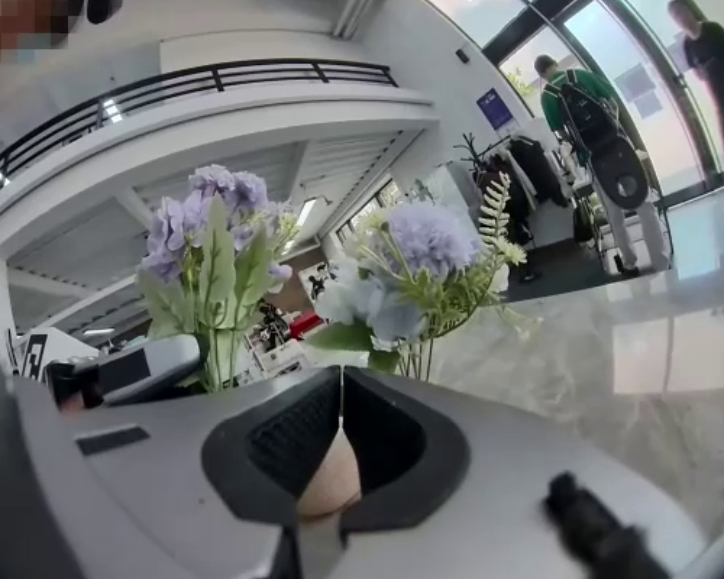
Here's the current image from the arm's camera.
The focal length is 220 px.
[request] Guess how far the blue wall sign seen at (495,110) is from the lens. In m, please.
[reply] About 1.967 metres
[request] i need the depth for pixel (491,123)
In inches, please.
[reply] About 82.6 inches
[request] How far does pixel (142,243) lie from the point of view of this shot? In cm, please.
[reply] About 215.5 centimetres
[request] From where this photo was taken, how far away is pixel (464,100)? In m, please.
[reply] About 2.156 metres
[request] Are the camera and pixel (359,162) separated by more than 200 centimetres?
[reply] Yes
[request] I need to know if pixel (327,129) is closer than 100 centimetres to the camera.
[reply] No
